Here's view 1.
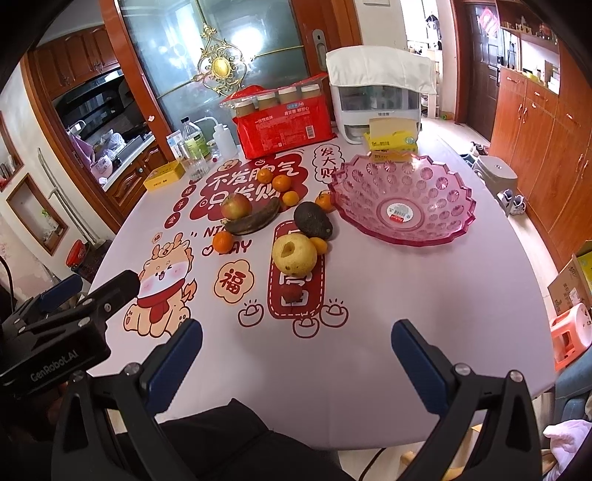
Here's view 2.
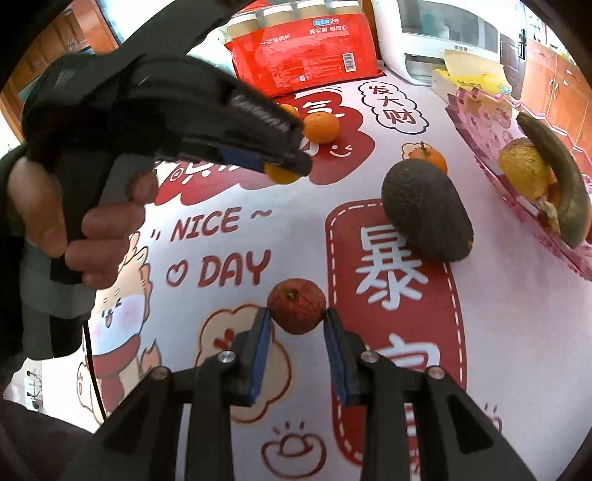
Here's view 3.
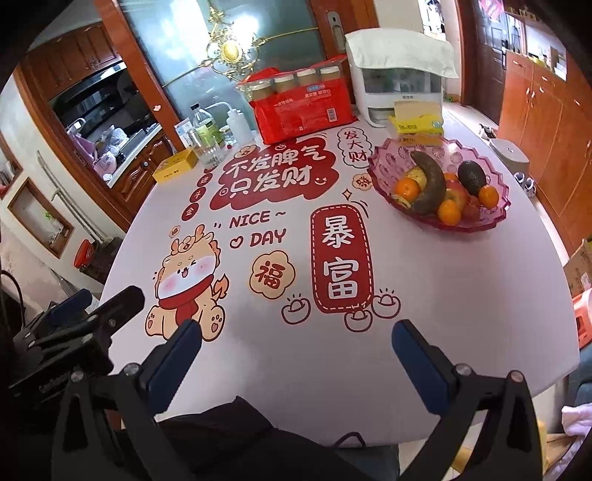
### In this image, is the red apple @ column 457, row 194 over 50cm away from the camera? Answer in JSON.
{"value": false}

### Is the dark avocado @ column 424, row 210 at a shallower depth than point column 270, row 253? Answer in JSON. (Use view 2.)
{"value": true}

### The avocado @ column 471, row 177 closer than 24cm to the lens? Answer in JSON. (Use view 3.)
{"value": false}

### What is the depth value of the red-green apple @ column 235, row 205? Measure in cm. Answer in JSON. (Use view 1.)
{"value_cm": 45.4}

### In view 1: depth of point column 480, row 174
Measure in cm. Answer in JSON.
{"value_cm": 101.4}

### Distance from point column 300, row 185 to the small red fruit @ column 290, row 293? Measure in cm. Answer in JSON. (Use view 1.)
{"value_cm": 29.6}

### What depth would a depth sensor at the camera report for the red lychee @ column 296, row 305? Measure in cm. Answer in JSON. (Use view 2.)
{"value_cm": 11.0}

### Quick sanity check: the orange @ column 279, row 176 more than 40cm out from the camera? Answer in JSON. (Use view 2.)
{"value": false}

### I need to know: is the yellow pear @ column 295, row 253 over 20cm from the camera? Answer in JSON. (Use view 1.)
{"value": true}

